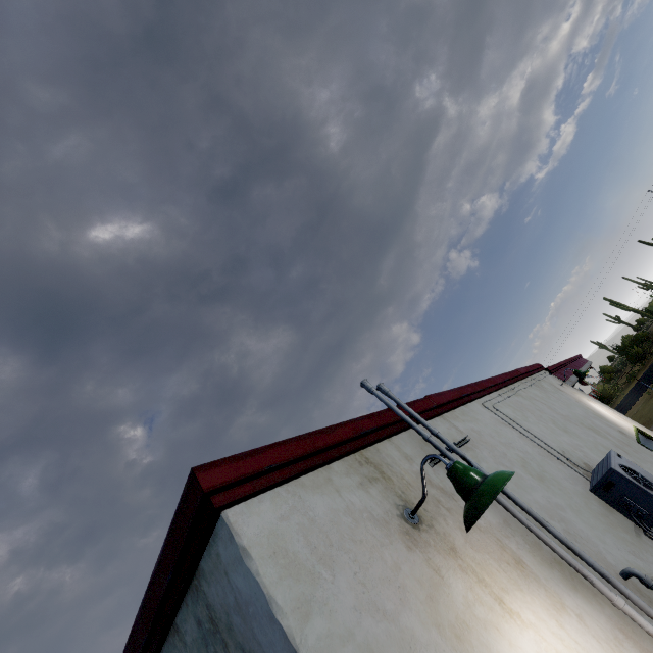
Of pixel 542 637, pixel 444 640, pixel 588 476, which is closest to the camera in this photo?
pixel 444 640

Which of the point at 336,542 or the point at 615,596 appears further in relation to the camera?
the point at 615,596

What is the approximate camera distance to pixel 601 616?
2.18 m

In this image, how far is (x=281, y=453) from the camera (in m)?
2.18

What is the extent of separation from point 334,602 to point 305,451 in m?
0.87

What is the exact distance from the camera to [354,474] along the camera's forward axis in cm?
242

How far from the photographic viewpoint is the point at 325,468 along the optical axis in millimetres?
2352

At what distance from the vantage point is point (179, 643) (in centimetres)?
201

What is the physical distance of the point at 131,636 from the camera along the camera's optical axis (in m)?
2.29

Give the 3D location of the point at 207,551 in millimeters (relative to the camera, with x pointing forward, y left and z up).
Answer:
(1827, 665, -1259)

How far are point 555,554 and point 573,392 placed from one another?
7.90 metres

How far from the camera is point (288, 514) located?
6.21ft

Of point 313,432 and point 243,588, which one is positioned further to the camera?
point 313,432

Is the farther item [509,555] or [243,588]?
[509,555]

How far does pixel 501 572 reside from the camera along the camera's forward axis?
216cm

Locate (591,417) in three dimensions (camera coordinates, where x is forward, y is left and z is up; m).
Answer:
(7.03, -5.70, -1.97)

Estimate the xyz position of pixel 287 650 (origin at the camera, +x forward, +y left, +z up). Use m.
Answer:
(1.39, 0.17, -1.38)

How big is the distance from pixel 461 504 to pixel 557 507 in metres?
1.34

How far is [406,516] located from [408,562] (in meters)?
0.33

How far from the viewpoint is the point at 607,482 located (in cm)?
360

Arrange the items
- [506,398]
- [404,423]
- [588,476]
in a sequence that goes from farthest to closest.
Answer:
[506,398], [588,476], [404,423]

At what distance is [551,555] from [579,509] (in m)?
1.16

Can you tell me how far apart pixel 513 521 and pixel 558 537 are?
12.5 inches
